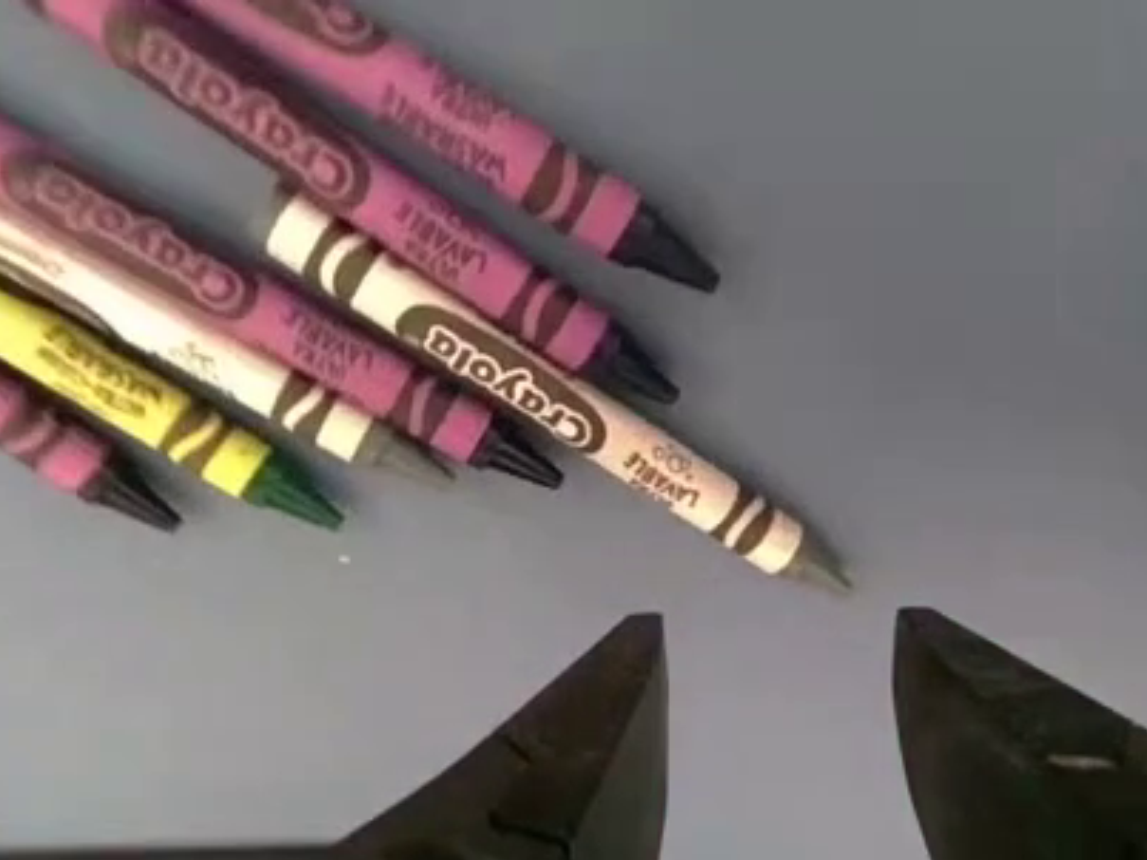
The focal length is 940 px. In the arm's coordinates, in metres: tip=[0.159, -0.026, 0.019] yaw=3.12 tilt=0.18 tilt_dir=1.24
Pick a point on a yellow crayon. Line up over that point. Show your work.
Yellow crayon: pixel (29, 337)
Where the gripper would land: (775, 553)
Gap right in the picture ≈ -0.094 m
Gap up in the picture ≈ 0.031 m
Picture right, in the arm's axes = (cos(yaw), sin(yaw)) = (cos(3.12), sin(3.12)) = (-1.000, 0.022)
Picture up, in the arm's axes = (-sin(yaw), cos(yaw)) = (-0.022, -1.000)
Move = gap right * picture right + gap up * picture up = -0.094 * (-1.000, 0.022) + 0.031 * (-0.022, -1.000) = (0.093, -0.033) m
New position = tip + move = (0.159, -0.026) + (0.093, -0.033) = (0.252, -0.059) m
Distance to move = sqrt(0.093^2 + (-0.033)^2) = 0.099 m
Lined up before the move (within 0.02 m)? 0.099 >= 0.02, so no
